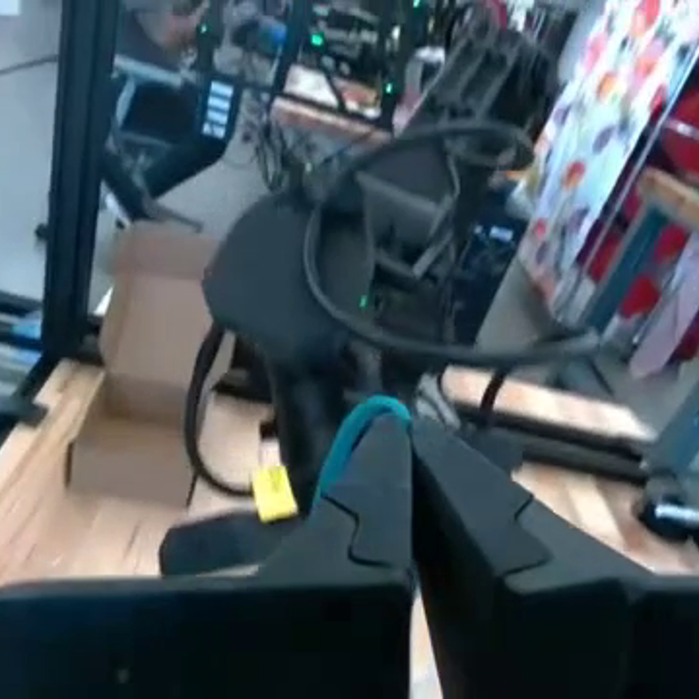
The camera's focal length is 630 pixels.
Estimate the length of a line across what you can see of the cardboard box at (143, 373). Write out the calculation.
Real size: about 24.6 cm
Edge pixels: (128, 496), (162, 224)
Size in the image = sqrt((162 - 128)^2 + (496 - 224)^2) = 274 px
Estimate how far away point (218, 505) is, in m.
0.553
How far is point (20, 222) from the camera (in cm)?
240.2
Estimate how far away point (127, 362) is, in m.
0.584
